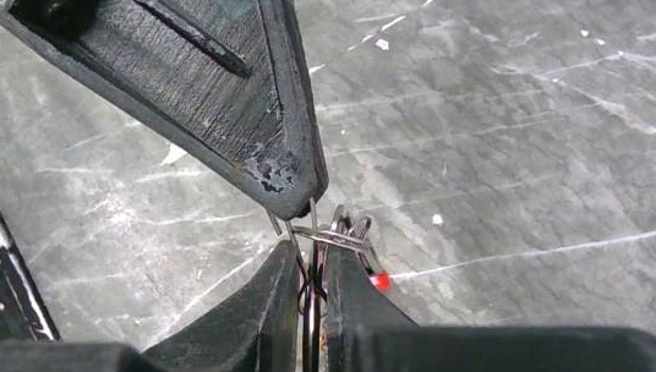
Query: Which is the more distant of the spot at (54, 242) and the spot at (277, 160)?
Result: The spot at (54, 242).
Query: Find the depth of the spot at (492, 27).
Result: 32.1 cm.
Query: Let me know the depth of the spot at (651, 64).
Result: 30.9 cm.
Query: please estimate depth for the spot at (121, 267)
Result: 31.5 cm.
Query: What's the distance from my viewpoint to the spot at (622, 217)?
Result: 29.5 cm.
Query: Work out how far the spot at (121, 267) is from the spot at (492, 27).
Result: 26.5 cm.
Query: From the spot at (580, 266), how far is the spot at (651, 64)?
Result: 12.9 cm.
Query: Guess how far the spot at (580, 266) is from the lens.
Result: 29.2 cm.
